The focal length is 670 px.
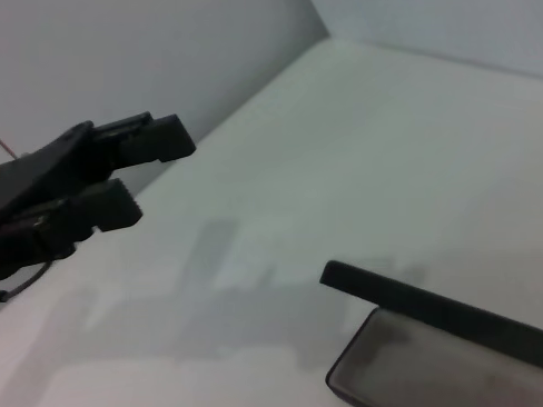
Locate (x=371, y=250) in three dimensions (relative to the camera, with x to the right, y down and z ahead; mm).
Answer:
(76, 36, 517)

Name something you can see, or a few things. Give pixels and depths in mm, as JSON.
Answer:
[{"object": "case", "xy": [470, 358], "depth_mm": 402}]

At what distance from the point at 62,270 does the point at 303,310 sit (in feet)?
1.083

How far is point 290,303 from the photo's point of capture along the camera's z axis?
0.517 m

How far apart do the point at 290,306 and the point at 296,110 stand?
0.285 meters

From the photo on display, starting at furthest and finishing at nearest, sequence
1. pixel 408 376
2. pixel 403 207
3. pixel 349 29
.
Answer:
pixel 349 29
pixel 403 207
pixel 408 376

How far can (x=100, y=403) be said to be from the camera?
545mm

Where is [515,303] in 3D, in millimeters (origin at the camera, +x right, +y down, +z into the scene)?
(152, 62, 421)

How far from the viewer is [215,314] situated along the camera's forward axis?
552mm

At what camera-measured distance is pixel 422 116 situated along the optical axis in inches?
24.16

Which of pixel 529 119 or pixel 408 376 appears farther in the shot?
pixel 529 119

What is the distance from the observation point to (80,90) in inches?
27.18

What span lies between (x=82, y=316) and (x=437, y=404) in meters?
0.373

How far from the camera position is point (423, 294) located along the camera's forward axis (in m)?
0.361

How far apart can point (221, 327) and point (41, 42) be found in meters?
0.333

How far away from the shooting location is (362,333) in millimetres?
449

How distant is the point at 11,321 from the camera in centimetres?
70.0

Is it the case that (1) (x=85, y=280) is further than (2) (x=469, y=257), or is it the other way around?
(1) (x=85, y=280)
